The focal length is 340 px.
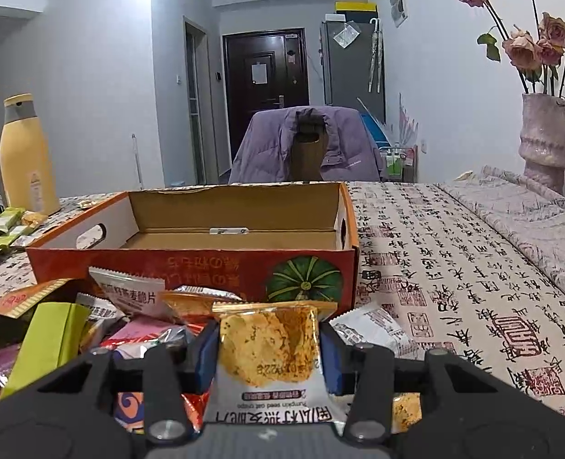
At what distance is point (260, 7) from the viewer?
4107 millimetres

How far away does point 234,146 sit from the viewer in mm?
4926

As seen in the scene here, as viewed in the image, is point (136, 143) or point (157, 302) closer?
point (157, 302)

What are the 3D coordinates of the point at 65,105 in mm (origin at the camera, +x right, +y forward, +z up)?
(-2087, 2672, 1249)

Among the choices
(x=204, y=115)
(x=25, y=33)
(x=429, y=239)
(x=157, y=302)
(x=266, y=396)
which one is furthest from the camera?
(x=204, y=115)

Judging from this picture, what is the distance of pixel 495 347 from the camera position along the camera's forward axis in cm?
22.0

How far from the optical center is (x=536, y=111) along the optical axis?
1.728 ft

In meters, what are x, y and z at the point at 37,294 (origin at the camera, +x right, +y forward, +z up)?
(-0.212, 0.236, -0.053)

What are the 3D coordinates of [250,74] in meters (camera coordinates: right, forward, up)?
(-0.448, 4.546, 2.235)

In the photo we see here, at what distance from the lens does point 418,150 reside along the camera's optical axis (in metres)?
2.002

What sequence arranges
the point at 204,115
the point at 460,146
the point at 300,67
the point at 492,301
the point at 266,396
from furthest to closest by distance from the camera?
the point at 300,67 → the point at 204,115 → the point at 460,146 → the point at 492,301 → the point at 266,396

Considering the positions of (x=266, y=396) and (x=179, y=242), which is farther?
(x=179, y=242)

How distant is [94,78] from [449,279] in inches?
129.79

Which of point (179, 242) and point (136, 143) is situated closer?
point (179, 242)

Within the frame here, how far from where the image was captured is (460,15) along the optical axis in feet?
3.539

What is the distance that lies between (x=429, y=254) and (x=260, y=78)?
4.737m

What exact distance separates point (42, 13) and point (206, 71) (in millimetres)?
2226

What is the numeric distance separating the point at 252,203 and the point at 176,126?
303.0 centimetres

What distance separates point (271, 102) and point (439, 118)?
3.473 meters

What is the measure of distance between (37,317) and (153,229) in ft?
1.018

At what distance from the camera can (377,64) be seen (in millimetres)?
2808

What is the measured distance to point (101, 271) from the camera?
0.746 feet

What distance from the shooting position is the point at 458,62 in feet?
4.005
